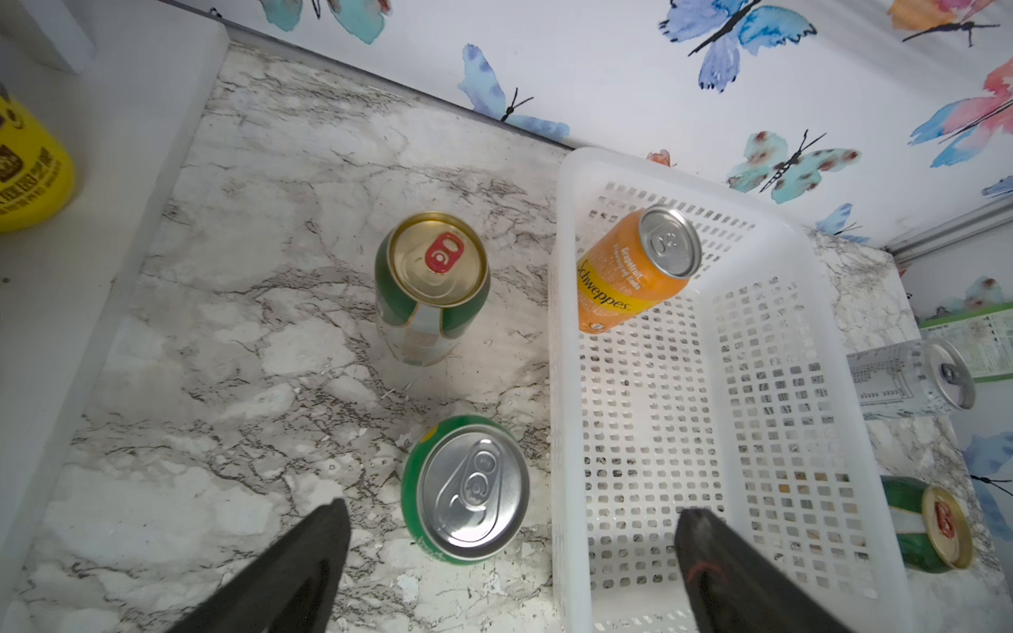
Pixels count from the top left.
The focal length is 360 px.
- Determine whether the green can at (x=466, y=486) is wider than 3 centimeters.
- yes
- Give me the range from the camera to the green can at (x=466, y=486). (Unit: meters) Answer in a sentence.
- The range from the camera to the green can at (x=466, y=486) is 0.16 meters.
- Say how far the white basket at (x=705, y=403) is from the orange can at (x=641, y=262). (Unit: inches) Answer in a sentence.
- The distance of the white basket at (x=705, y=403) from the orange can at (x=641, y=262) is about 8 inches.
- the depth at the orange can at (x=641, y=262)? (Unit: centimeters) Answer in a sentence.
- The orange can at (x=641, y=262) has a depth from the camera of 23 centimeters.
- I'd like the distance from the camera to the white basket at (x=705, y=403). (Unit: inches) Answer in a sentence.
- Looking through the camera, the white basket at (x=705, y=403) is about 14 inches away.
